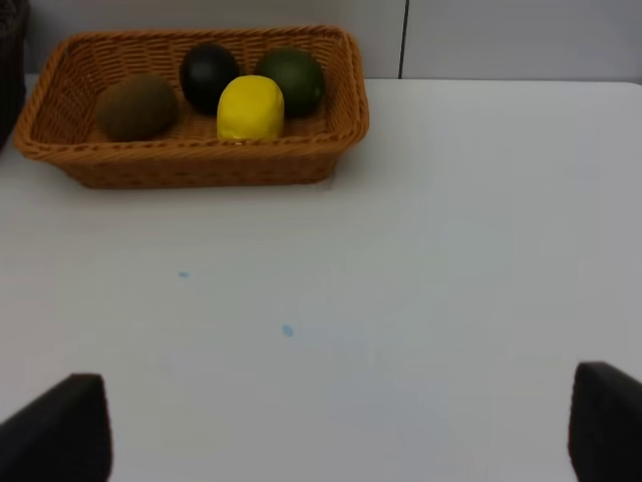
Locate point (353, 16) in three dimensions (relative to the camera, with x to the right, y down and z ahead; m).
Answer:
(0.033, -0.233, 0.620)

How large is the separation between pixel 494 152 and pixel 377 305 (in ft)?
0.723

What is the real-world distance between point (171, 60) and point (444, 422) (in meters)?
0.447

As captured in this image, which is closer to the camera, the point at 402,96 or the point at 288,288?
the point at 288,288

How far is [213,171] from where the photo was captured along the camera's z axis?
0.518 meters

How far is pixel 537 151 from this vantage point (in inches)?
22.75

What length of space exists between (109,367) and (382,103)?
0.379 m

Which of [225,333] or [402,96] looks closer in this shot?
[225,333]

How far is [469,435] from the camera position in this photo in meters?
0.382

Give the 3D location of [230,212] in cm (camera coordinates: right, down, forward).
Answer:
(-7.9, -2.8, 52.3)

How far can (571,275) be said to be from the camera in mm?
472

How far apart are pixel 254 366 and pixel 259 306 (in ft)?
0.168

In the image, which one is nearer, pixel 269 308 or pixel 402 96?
pixel 269 308

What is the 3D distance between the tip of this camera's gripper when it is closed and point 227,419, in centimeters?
29.1

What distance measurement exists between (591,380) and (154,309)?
385 mm

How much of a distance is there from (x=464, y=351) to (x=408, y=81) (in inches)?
13.62

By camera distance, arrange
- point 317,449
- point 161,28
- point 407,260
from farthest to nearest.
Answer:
point 161,28
point 407,260
point 317,449

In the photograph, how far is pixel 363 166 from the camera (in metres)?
0.566

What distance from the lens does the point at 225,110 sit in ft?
1.709

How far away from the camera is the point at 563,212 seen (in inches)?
20.51

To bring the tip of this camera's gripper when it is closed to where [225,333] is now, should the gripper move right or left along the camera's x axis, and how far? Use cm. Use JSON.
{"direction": "left", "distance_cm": 7.4}

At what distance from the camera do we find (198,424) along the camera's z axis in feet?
1.279

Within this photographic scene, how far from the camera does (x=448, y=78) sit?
26.14 inches

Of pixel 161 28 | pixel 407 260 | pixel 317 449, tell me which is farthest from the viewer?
pixel 161 28

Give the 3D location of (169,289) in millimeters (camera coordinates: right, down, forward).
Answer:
(-117, 34, 466)

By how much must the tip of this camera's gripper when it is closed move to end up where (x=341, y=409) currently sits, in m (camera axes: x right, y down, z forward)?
(0.009, 0.076, 0.275)

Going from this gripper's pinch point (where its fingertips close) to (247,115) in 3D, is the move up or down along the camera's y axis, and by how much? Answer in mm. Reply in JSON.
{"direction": "up", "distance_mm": 140}
